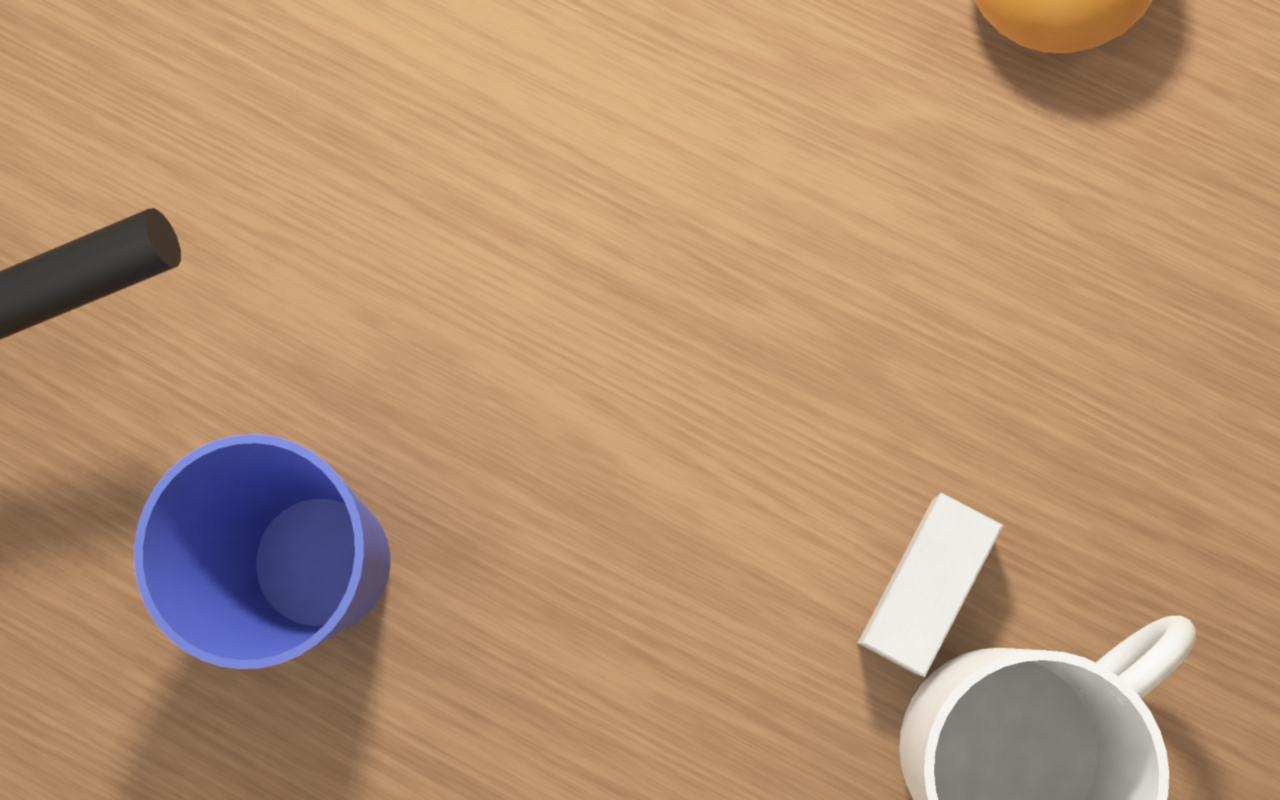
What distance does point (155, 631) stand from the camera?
2.312 ft

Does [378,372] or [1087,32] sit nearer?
[1087,32]

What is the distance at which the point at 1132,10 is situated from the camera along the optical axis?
2.163ft

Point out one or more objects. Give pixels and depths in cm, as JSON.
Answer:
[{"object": "box", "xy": [930, 584], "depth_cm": 64.7}, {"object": "mug", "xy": [1044, 723], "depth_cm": 67.1}]

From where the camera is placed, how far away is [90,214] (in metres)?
0.730

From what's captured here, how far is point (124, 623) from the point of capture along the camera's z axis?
0.706 metres

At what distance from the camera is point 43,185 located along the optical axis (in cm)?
73.3

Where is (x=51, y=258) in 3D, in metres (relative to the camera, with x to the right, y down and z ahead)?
(-0.201, -0.048, 0.605)

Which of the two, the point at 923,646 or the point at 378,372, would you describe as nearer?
the point at 923,646

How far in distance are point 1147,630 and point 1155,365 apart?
113 millimetres

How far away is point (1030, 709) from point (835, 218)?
0.205 m

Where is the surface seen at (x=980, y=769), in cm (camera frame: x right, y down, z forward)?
(12.9, 14.0, 67.0)

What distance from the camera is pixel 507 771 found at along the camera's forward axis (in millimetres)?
687

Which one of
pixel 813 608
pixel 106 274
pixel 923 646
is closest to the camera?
pixel 106 274

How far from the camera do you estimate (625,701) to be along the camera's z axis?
0.688m

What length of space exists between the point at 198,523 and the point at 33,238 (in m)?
0.165

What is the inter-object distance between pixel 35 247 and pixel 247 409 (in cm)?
11.4

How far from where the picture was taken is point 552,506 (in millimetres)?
700
